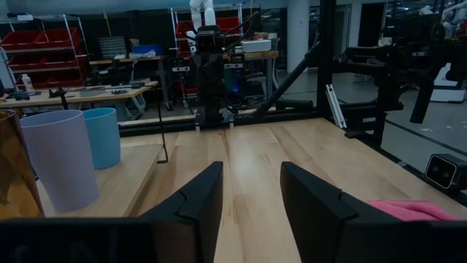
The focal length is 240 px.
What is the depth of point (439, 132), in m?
2.52
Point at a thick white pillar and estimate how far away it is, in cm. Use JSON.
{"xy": [294, 28], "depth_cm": 456.4}
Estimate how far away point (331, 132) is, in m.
0.63
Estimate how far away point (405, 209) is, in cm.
31.6
